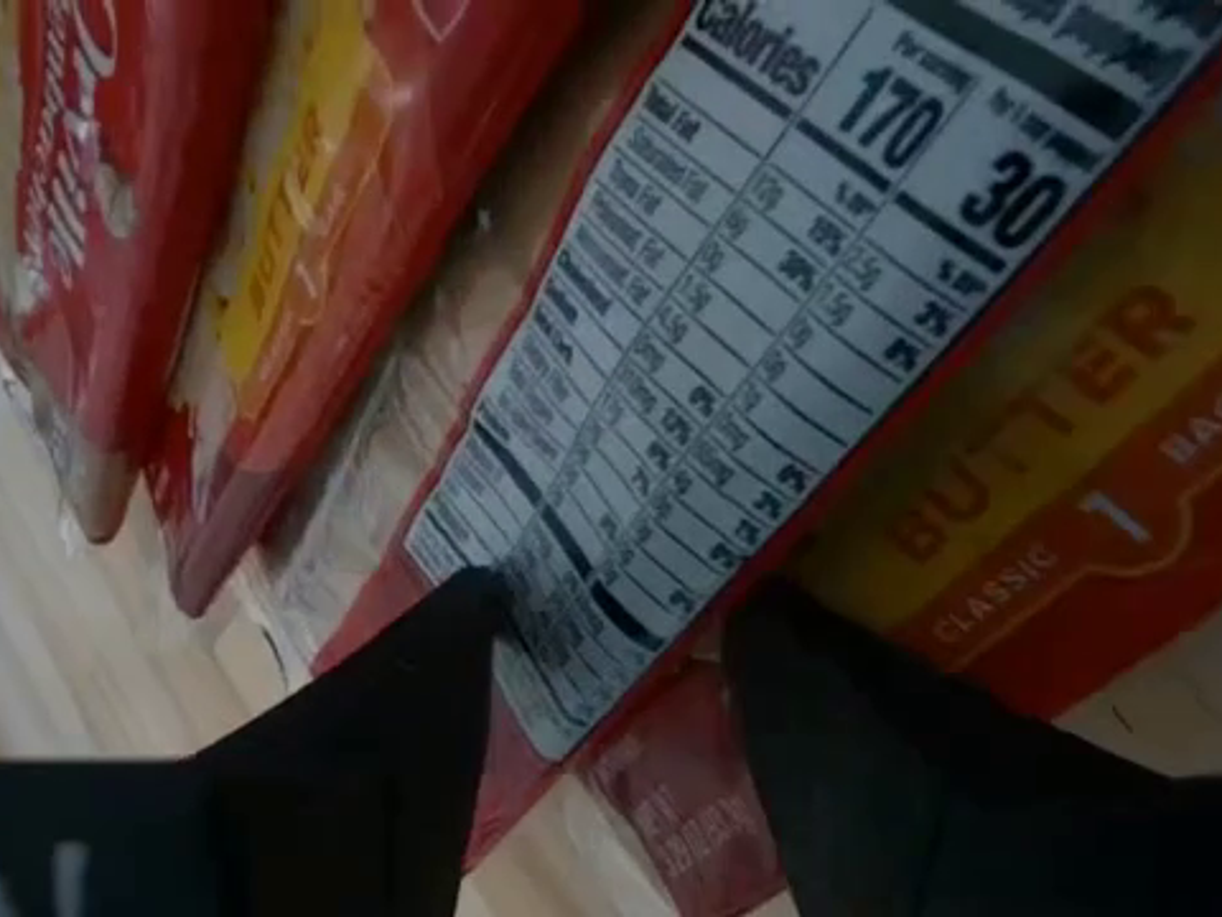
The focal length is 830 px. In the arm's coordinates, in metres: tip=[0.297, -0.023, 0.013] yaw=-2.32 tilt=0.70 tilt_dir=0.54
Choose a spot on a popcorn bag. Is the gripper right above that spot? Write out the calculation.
Popcorn bag: pixel (92, 90)
Spot straight below the gripper: (624, 609)
Gap right in the image ≈ -0.079 m
Gap up in the image ≈ 0.073 m
Image right, in the arm's axes = (cos(yaw), sin(yaw)) = (cos(-2.32), sin(-2.32)) = (-0.681, -0.732)
Image up, in the arm's axes = (-sin(yaw), cos(yaw)) = (0.732, -0.681)
Move = gap right × image right + gap up × image up = -0.079 × (-0.681, -0.732) + 0.073 × (0.732, -0.681) = (0.107, 0.008) m
Goal = tip + move = (0.297, -0.023) + (0.107, 0.008) = (0.404, -0.015) m
Length of the move = √(0.107² + 0.008²) = 0.107 m
Lined up (within 0.02 m)? 0.107 ≥ 0.02, so no
